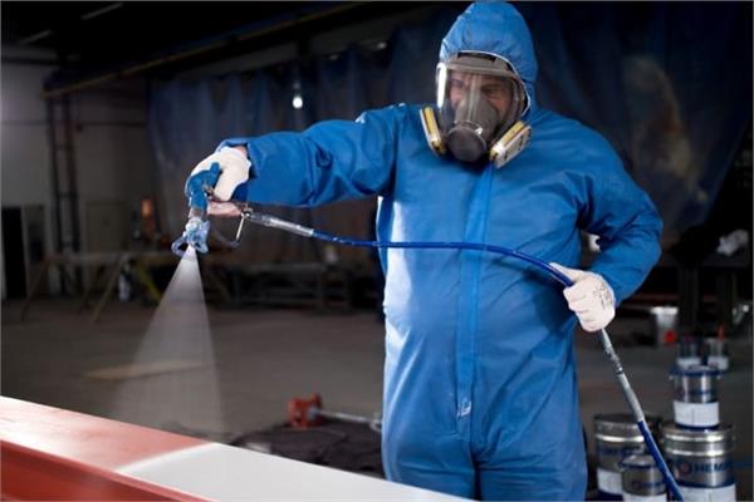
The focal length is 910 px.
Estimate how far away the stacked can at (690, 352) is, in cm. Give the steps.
Opposite edges: (687, 336), (687, 368)
True size ≈ 18.0 cm
Size in the image = 368 - 336 = 32 px
Depth = focal length * true size / size in the image = 910 * 18.0 / 32 = 511.9 cm
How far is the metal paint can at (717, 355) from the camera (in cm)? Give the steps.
Opposite edges: (720, 337), (722, 372)
True size ≈ 22.1 cm
Size in the image = sqrt((722 - 720)^2 + (372 - 337)^2) = 35 px
Depth = focal length * true size / size in the image = 910 * 22.1 / 35 = 574.6 cm
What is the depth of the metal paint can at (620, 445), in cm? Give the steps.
Opposite edges: (620, 412), (620, 499)
True size ≈ 30.4 cm
Size in the image = 499 - 412 = 87 px
Depth = focal length * true size / size in the image = 910 * 30.4 / 87 = 318.0 cm
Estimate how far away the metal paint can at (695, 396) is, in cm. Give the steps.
Opposite edges: (695, 365), (695, 427)
True size ≈ 21.3 cm
Size in the image = 427 - 365 = 62 px
Depth = focal length * true size / size in the image = 910 * 21.3 / 62 = 312.6 cm
